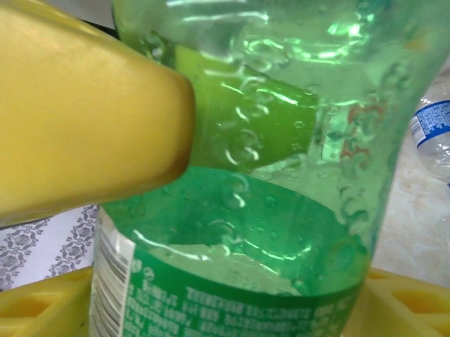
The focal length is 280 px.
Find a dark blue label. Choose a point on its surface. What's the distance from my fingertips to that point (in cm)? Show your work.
Where the fingertips would meet: at (227, 275), depth ≈ 9.3 cm
Dark blue label: at (430, 122), depth ≈ 32.6 cm
Ahead = object depth − fingertip depth = 32.6 − 9.3 = 23.3 cm
Right of the fingertips ≈ 24.4 cm
Down from the fingertips ≈ -9.4 cm
Distance = √(ahead² + right² + down²) = √(23.3² + 24.4² + (-9.4)²) = 35.0 cm
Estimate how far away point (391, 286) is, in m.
0.072
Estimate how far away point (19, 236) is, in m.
0.681
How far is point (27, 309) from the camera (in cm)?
6.9
